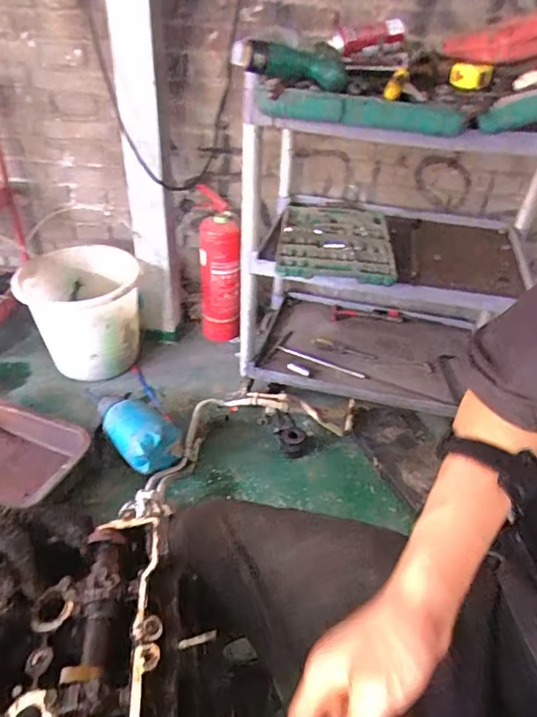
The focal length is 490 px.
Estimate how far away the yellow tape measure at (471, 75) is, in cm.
94.1
